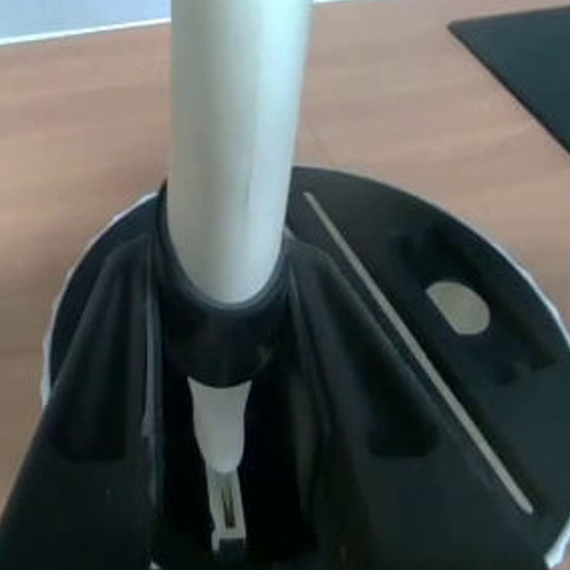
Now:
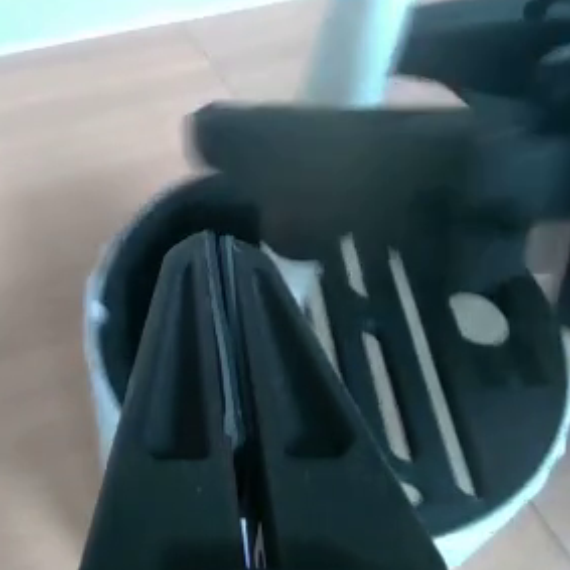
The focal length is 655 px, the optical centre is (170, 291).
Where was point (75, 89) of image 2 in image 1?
[127, 76]
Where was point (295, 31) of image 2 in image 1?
[363, 27]
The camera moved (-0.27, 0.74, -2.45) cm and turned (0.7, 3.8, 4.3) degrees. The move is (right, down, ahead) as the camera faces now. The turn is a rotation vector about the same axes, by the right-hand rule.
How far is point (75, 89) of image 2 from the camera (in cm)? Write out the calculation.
Same point in image 1: (127, 76)
Lens distortion: small
Without the rotation = (127, 76) rotated by (-0.7, -3.8, -4.3) degrees = (68, 89)
Disparity in x = 68 - 75 = -7 px, too small to triangulate
Depth ≈ 57.3 cm
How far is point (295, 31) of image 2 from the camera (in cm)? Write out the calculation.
Same point in image 1: (363, 27)
Lens distortion: small
Without the rotation = (363, 27) rotated by (-0.7, -3.8, -4.3) degrees = (296, 29)
Disparity in y = 29 - 31 = -2 px, too small to triangulate
Depth ≈ 64.8 cm
